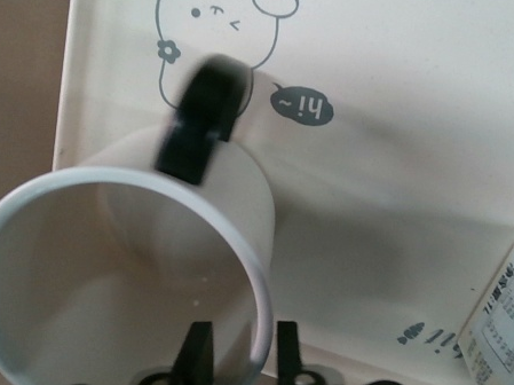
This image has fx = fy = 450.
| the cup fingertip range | 8.6 centimetres |
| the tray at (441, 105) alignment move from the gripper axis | 8.3 centimetres to the right / 9.2 centimetres up |
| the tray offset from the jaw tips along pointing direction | 3.4 centimetres |
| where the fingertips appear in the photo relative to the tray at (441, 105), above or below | below |
